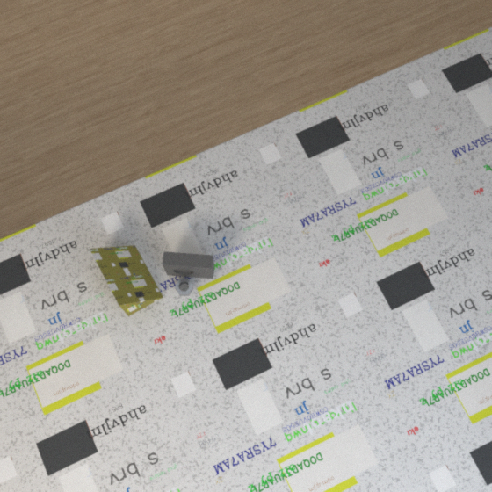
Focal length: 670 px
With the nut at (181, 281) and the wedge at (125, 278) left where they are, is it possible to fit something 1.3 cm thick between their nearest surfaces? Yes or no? Yes
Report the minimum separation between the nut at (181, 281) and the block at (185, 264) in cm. 0.6
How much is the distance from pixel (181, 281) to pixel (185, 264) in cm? 5.4
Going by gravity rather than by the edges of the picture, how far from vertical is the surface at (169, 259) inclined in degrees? 90
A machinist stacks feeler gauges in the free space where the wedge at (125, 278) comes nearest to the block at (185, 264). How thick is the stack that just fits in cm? 2.2
